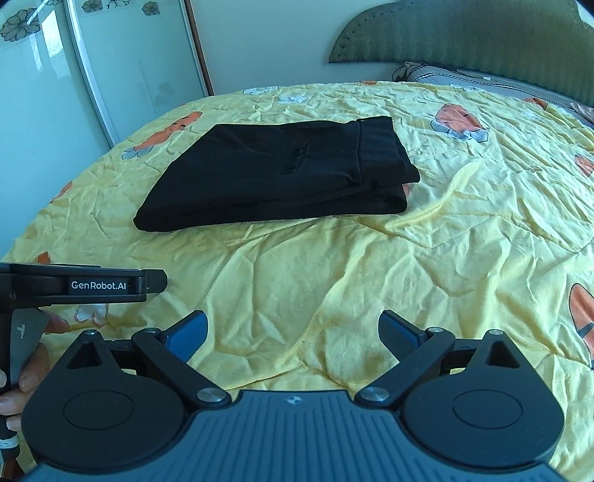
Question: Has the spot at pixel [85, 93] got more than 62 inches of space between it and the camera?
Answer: no

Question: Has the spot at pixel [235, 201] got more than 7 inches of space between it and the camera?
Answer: yes

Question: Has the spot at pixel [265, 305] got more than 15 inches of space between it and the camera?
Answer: no

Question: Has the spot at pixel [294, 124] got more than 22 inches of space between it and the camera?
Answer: no

